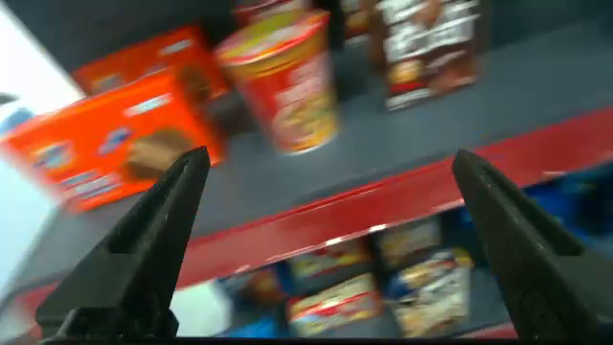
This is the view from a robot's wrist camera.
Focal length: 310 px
**Question:** I need to know: is the orange box at (105, 139) nearer the camera than the cup noodle at (286, 81) is?
a) Yes
b) No
**Answer:** b

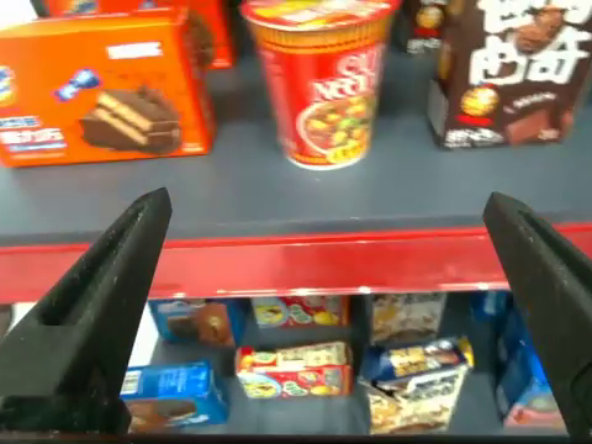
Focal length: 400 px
**Question:** I need to know: is the surface at (588, 281) nearer the camera than the cup noodles at (321, 80) is?
a) Yes
b) No
**Answer:** a

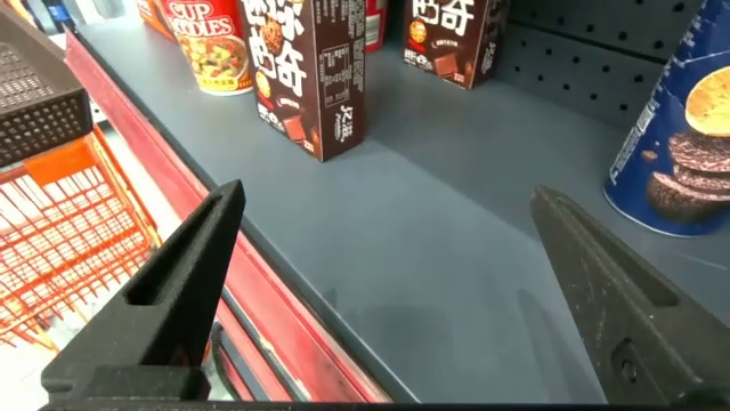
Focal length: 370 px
**Question:** I need to know: is the surface at (420, 332) nearer the camera than the surface at (371, 259) is?
a) No
b) Yes
**Answer:** b

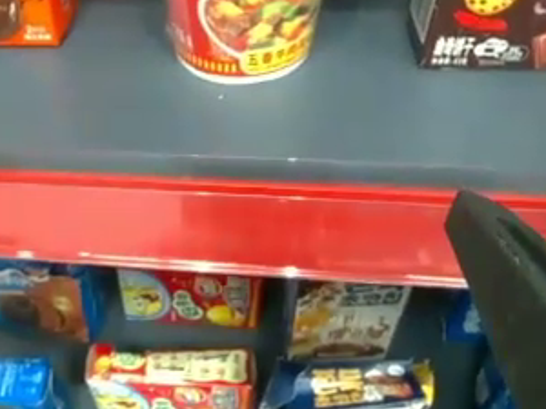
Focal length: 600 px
**Question:** I need to know: is the surface at (326, 315) nearer the camera than the surface at (4, 73) is?
a) No
b) Yes
**Answer:** a

